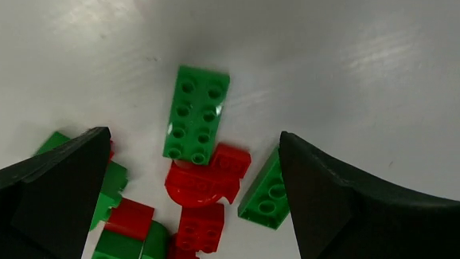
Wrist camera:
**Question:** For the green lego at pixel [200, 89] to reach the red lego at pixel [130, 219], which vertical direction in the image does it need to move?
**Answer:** Down

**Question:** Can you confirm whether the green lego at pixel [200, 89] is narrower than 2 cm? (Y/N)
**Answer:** N

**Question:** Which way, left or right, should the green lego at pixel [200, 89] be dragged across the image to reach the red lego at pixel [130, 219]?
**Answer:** Left

